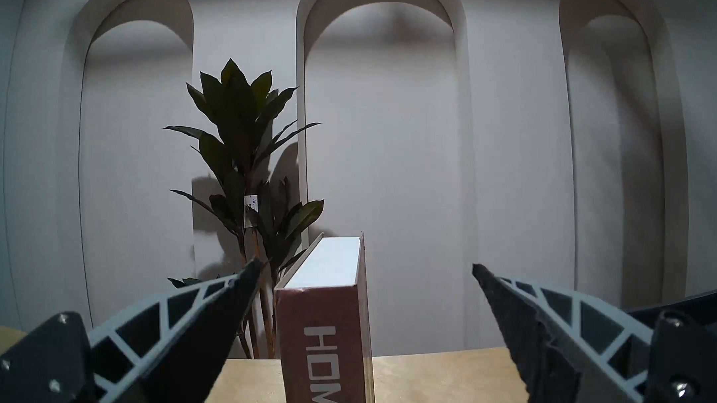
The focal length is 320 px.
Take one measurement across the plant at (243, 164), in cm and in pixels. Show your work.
Real size ≈ 61.7 cm
Opposite edges: (211, 213), (294, 88)
Size in pixels = √((294 - 211)² + (213 - 88)²) = 150 px
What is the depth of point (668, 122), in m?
1.62
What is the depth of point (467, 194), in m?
1.56
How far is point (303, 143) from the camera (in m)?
1.52
